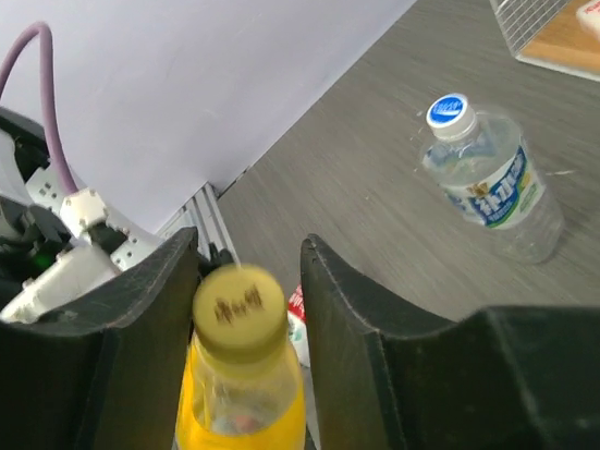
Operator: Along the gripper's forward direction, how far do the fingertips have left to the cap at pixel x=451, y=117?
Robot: 14.8 centimeters.
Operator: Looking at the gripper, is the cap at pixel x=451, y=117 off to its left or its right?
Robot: Right.
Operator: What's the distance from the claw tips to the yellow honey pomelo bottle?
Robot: 5.3 centimeters.
